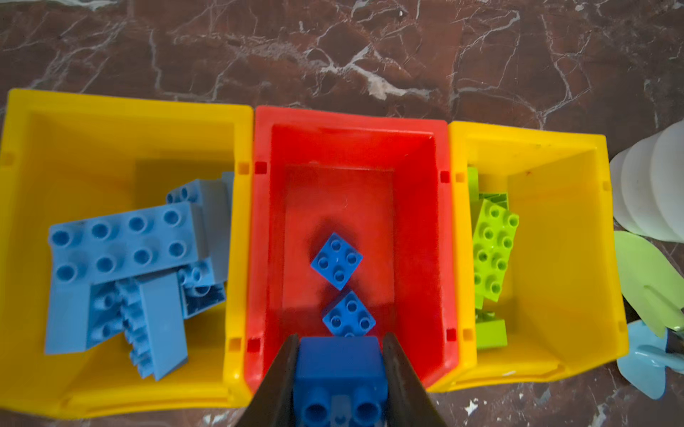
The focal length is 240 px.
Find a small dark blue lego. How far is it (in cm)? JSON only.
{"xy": [347, 319], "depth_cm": 18.8}
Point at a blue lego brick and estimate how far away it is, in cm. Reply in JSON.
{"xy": [340, 380], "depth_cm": 6.9}
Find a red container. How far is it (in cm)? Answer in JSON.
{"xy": [352, 175], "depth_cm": 22.1}
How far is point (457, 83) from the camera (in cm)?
24.7
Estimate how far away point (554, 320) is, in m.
0.194
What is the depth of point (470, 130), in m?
0.155
